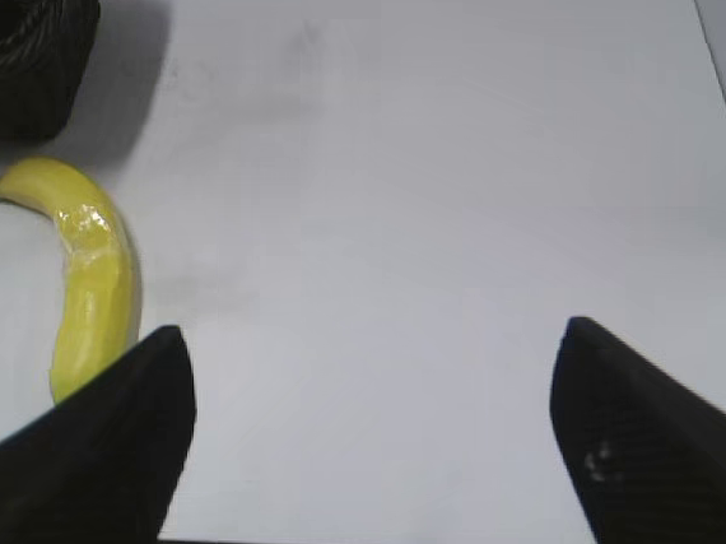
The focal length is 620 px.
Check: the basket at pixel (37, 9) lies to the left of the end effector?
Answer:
Yes
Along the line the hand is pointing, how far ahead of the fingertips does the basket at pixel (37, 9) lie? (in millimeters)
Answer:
302
